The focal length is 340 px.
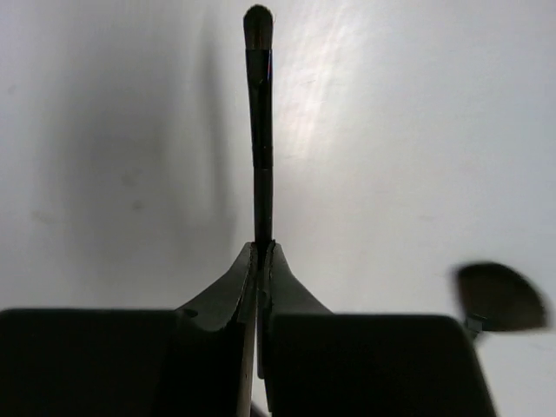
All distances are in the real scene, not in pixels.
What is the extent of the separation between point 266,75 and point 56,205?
15.4cm

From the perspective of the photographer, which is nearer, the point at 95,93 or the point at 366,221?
the point at 95,93

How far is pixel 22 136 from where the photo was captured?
0.583ft

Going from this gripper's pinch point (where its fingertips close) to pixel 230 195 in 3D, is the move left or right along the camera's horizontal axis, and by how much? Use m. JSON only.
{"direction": "left", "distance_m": 0.022}

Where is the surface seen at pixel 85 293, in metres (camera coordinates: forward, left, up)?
(0.214, 0.122, -0.050)

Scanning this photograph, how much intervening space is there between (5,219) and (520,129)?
31.6 cm

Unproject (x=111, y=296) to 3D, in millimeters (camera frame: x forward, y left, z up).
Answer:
(217, 107, -53)

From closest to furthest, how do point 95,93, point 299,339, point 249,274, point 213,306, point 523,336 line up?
point 299,339
point 213,306
point 249,274
point 95,93
point 523,336

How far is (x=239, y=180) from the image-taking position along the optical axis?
0.661 ft

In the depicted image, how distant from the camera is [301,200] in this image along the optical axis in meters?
0.21

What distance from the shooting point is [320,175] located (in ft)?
0.68

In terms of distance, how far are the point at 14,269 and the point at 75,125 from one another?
3.88 inches

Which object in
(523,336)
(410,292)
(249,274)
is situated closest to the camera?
(249,274)

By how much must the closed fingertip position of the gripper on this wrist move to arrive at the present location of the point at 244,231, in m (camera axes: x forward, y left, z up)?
(0.064, 0.015, 0.005)

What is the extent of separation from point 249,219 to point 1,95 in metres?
0.14

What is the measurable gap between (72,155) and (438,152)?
0.21m

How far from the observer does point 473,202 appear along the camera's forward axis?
9.00 inches

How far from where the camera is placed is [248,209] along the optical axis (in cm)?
20.9

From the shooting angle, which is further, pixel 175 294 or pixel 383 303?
pixel 383 303

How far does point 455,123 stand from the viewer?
0.679 ft

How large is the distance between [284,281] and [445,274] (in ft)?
0.63

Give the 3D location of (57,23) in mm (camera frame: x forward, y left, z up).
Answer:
(162, 106, 92)

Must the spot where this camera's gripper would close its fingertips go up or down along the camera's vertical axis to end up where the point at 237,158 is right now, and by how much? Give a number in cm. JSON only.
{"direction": "up", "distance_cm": 4.8}

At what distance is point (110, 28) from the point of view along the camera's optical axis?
0.544 feet

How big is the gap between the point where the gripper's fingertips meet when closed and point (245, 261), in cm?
3.1

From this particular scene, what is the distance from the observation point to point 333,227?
0.22m
